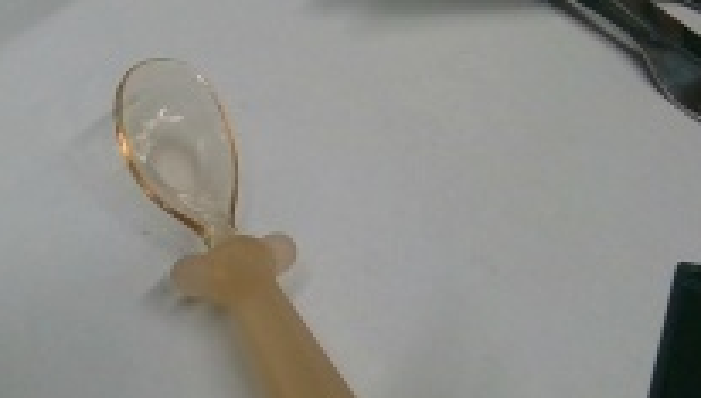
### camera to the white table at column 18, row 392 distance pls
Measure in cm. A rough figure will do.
13

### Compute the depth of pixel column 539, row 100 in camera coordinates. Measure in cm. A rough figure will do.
23

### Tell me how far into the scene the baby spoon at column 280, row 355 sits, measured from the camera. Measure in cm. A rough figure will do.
14

